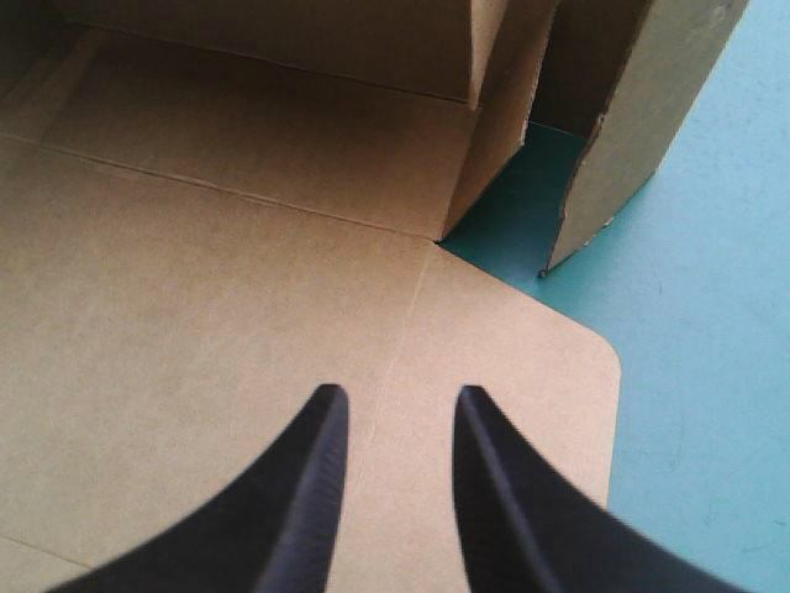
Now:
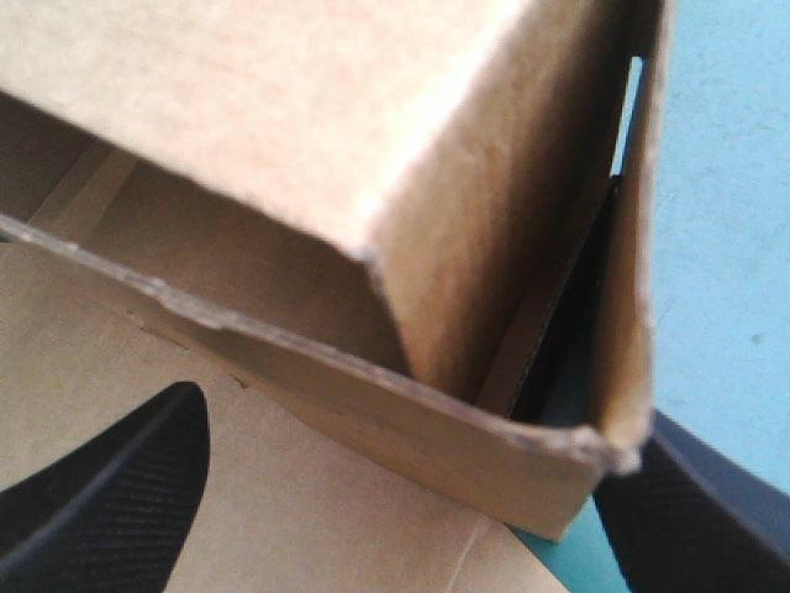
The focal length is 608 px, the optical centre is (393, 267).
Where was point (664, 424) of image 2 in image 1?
on the gripper
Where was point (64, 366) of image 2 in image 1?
[49, 212]
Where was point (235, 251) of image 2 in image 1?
[191, 116]
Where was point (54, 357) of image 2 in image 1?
[37, 207]
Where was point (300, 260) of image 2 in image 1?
[250, 117]
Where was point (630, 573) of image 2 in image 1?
on the gripper
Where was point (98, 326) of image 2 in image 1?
[74, 181]
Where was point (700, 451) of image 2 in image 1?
on the gripper
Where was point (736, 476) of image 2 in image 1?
on the gripper
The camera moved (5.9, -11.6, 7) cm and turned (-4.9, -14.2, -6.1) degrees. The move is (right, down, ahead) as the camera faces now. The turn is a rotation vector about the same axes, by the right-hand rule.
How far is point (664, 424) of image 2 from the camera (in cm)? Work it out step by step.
In image 1: it moves with the camera, so can't triangulate
Depth ≈ 10.3 cm
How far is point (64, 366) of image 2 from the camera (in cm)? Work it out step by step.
In image 1: (49, 212)
Lens distortion: small
Without the rotation = (49, 212) rotated by (4.9, 14.2, 6.1) degrees = (233, 141)
Parallax in y = 141 - 366 = -225 px
Pixels from centre = 141 - 267 = -126 px
Depth = (focal length · move down - pixels from centre · move ahead) / parallax = (608 · (-11.6) - (-126) · 7) / (-225) = (-7052.8 - (-882)) / (-225) = -6170.8 / (-225) = 27.4 cm
